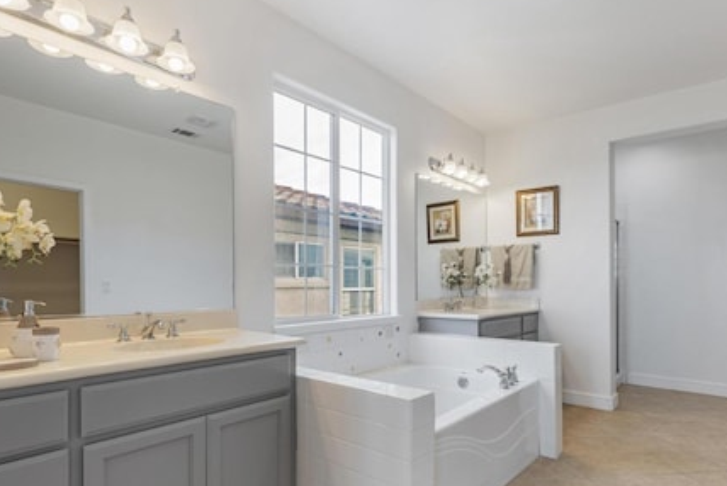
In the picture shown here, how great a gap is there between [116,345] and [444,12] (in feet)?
8.02

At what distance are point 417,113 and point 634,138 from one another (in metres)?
1.90

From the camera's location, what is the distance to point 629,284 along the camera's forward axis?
487 cm

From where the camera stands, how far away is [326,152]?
3.15 metres

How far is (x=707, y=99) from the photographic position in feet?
11.8

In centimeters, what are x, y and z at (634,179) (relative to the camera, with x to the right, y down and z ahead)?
(296, -67, 495)

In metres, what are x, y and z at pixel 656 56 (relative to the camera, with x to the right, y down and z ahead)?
(2.02, -1.26, 3.19)

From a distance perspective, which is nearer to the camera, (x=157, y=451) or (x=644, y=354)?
(x=157, y=451)

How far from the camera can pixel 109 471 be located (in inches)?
53.5

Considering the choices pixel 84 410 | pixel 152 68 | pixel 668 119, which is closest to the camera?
pixel 84 410

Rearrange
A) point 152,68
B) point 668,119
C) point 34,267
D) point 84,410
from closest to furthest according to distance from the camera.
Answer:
1. point 84,410
2. point 34,267
3. point 152,68
4. point 668,119

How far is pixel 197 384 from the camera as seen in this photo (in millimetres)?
1575

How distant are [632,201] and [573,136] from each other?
1.34m

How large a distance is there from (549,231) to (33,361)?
13.2 feet

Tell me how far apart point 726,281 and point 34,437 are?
5.44 metres

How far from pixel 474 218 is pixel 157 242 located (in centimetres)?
313

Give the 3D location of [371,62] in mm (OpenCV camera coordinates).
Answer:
(59, -1263, 3332)

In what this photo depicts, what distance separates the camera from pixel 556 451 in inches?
108

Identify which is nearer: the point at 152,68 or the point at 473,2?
the point at 152,68

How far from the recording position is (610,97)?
3.88 meters

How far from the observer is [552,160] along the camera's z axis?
4330 millimetres

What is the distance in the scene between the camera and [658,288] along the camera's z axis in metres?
4.70

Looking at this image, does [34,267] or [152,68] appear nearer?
[34,267]
